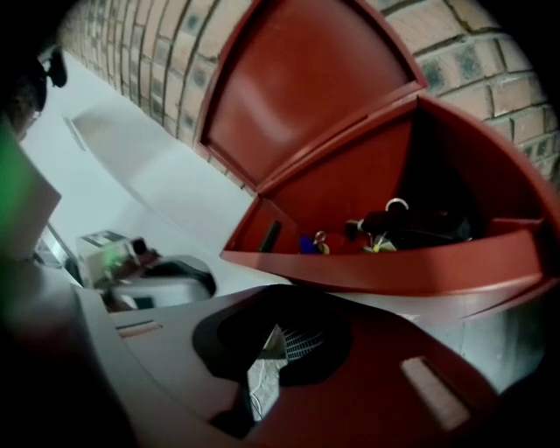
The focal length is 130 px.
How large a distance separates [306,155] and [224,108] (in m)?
0.164

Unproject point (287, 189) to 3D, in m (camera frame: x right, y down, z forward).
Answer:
(0.013, -0.068, 0.263)

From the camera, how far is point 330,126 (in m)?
0.146

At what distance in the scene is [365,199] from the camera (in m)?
0.201

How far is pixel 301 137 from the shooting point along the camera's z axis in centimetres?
17.7

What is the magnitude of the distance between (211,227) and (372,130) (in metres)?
0.350

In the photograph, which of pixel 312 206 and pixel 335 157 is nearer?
pixel 335 157

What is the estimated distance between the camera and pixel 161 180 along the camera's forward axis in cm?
23.8

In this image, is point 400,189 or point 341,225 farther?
point 341,225

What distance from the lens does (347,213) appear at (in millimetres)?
244

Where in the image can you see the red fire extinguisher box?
(306, 87)

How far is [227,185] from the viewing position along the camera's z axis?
33.6cm

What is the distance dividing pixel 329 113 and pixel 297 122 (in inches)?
1.87

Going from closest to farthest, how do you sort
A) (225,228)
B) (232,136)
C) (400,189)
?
(400,189)
(232,136)
(225,228)

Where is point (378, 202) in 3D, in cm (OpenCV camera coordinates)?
(16.4, -3.5, 19.3)

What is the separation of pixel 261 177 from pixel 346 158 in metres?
0.181

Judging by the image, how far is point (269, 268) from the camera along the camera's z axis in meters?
0.097

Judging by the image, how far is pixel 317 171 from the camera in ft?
0.661
